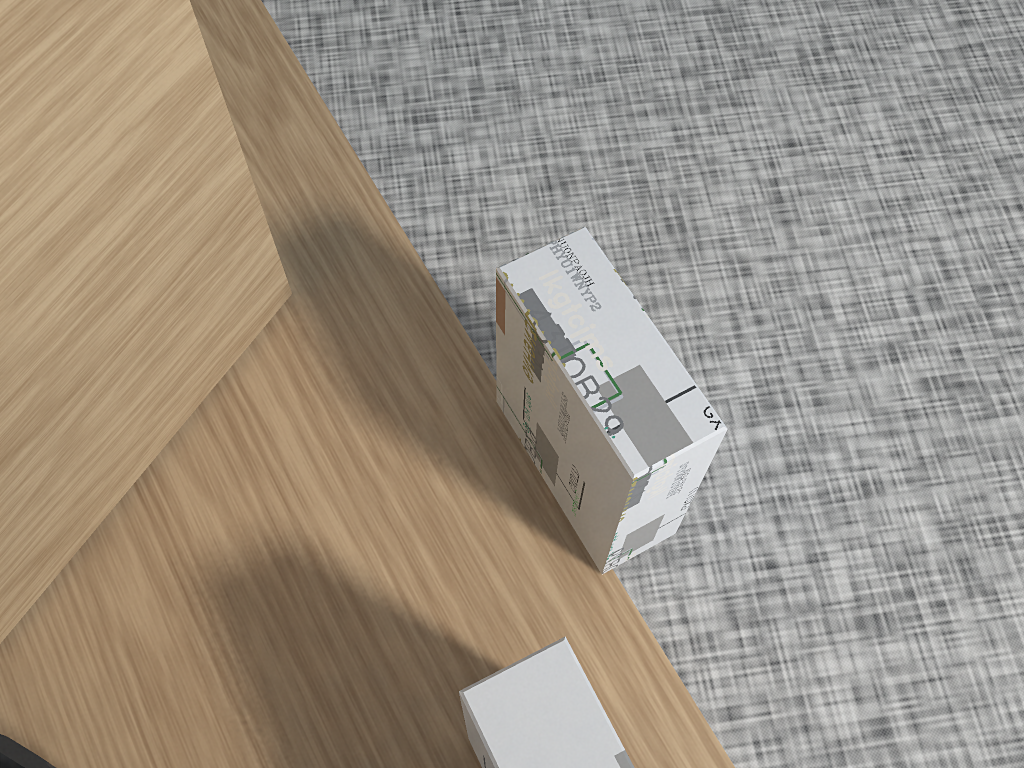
Tell me how far into the scene the box at 599,399 sits, measured from the camera.

Roughly 26.7 cm

From this vantage point, how far off is the point at 220,350?

Roughly 35.2 cm

Is the point at 335,171 in front of the point at 22,40, as seen from the camera?

No

What's the camera's distance to the point at 252,162?

Roughly 40.7 cm

